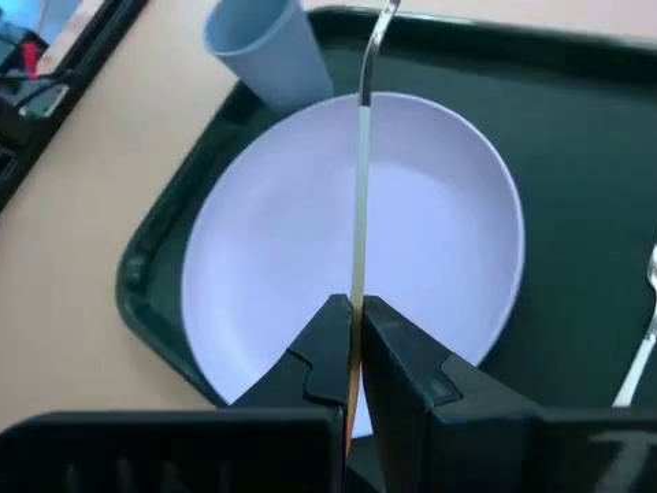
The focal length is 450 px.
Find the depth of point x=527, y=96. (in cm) Its depth is about 32.4 cm.
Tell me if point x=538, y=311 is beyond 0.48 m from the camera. no
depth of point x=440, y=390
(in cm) Maybe 6.3 cm.
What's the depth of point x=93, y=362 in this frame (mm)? Point x=93, y=362 sits about 412 mm away.
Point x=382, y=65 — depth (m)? Estimated at 0.392 m.
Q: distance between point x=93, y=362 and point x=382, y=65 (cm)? They're about 38.1 cm apart.
